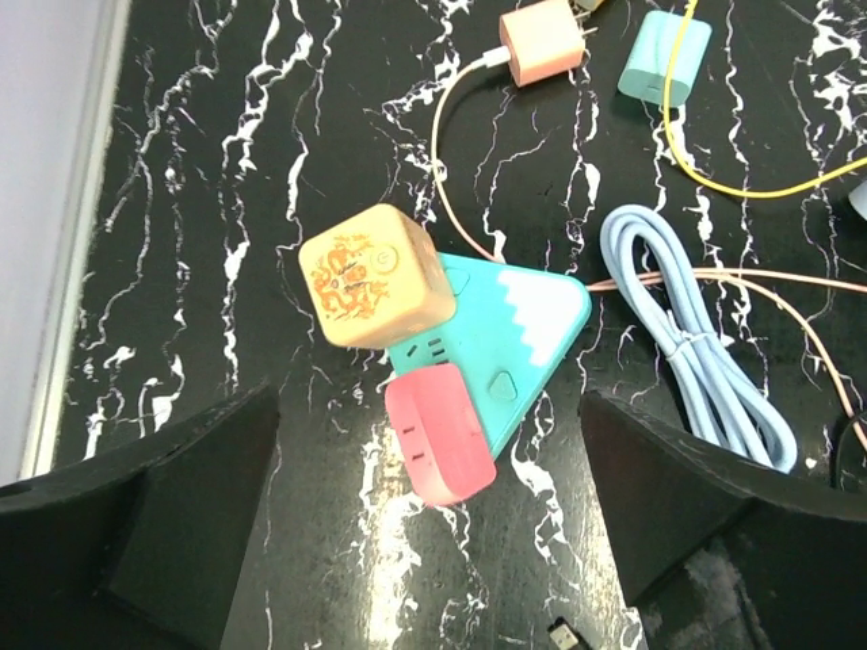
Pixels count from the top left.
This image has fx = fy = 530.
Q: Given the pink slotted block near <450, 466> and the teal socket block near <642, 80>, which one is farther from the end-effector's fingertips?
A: teal socket block
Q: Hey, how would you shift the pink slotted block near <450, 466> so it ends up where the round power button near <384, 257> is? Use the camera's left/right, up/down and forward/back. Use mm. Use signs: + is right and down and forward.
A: (-31, -97, +2)
